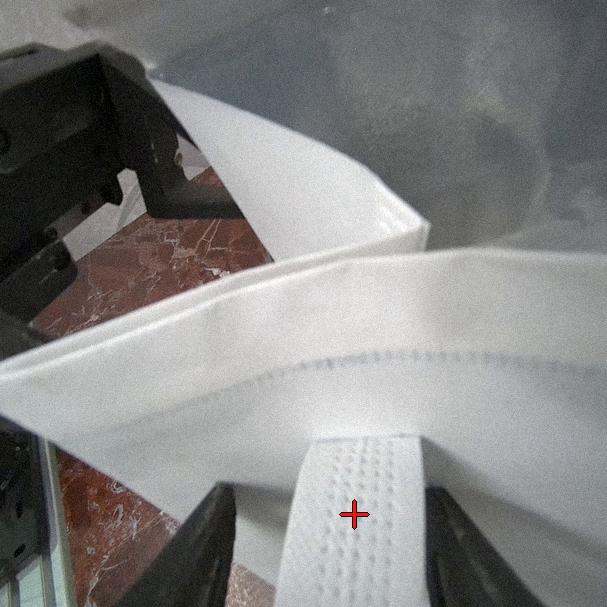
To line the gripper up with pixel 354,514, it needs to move 0.005 meters to the right.
